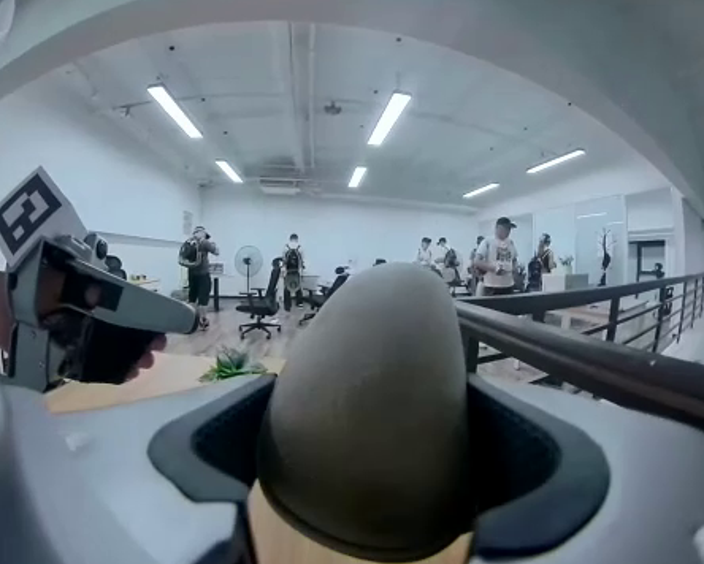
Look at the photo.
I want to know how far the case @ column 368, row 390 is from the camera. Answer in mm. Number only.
86
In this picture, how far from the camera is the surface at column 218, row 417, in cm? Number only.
7
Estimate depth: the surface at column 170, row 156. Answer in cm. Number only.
362
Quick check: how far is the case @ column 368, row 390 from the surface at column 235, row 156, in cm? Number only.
539
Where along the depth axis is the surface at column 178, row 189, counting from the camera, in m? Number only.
4.27
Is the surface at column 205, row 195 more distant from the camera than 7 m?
no
